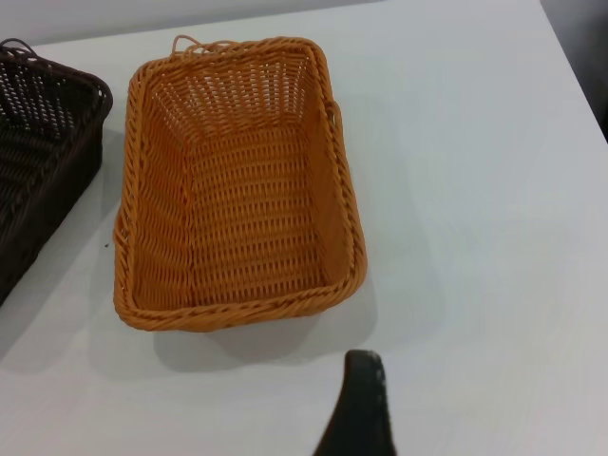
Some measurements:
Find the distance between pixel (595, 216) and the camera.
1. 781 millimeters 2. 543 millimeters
2
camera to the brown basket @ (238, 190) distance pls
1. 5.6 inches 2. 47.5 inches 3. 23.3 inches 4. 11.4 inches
3
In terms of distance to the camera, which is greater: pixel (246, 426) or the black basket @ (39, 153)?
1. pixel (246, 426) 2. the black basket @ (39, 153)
2
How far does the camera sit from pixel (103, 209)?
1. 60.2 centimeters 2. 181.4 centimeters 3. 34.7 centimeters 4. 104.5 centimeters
1
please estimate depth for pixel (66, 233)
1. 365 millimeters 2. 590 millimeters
2
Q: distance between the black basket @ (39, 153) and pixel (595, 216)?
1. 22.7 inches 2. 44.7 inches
1
